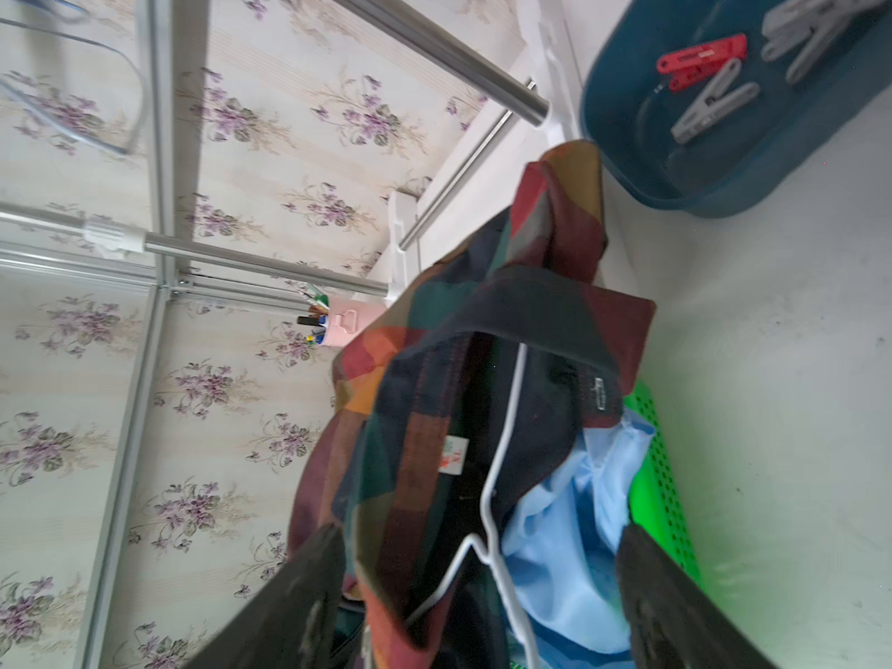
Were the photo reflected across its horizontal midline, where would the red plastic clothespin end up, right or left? right
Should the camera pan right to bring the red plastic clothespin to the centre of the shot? yes
